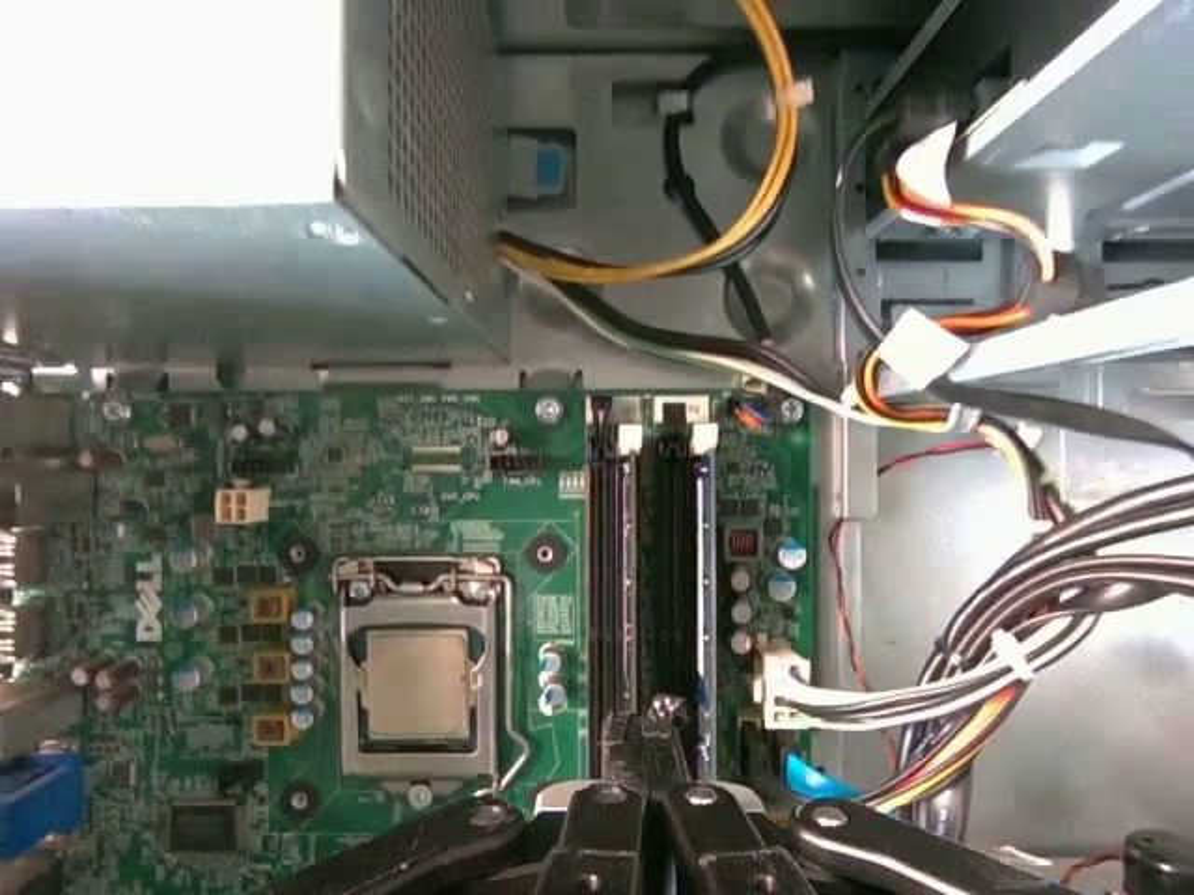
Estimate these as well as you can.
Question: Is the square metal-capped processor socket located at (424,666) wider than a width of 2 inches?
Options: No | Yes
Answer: No

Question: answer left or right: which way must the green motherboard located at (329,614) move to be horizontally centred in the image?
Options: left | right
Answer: right

